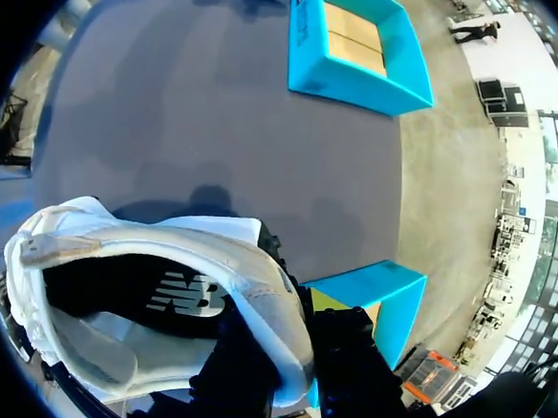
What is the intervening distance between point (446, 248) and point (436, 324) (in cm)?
183.8

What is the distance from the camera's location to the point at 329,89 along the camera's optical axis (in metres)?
0.334

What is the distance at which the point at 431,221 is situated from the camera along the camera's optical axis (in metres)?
1.789

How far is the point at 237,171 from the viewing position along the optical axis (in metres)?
0.347

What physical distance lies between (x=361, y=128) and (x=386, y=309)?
1.697 feet

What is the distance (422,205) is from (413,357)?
2793 millimetres

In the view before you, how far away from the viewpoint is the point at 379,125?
433 mm

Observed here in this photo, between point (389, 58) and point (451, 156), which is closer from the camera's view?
point (389, 58)

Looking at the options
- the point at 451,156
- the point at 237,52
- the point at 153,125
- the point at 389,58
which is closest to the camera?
the point at 153,125

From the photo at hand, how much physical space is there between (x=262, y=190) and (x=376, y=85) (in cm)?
29.3

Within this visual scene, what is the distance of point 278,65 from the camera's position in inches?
13.29

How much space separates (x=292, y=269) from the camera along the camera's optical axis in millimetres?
406

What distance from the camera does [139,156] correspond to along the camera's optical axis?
286 mm

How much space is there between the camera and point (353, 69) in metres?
0.243

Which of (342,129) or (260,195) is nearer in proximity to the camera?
(260,195)

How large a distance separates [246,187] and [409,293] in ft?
1.561

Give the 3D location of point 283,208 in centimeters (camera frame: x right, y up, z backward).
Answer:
(0.8, 0.1, -38.3)

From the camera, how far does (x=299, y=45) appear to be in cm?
28.9

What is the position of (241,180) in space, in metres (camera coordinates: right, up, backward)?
(-0.067, 0.050, -0.352)

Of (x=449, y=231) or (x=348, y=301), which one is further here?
(x=449, y=231)

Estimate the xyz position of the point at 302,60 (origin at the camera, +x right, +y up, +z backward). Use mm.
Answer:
(35, 266, -286)

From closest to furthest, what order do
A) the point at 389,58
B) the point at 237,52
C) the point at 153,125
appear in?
1. the point at 153,125
2. the point at 237,52
3. the point at 389,58

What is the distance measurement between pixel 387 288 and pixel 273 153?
14.02 inches
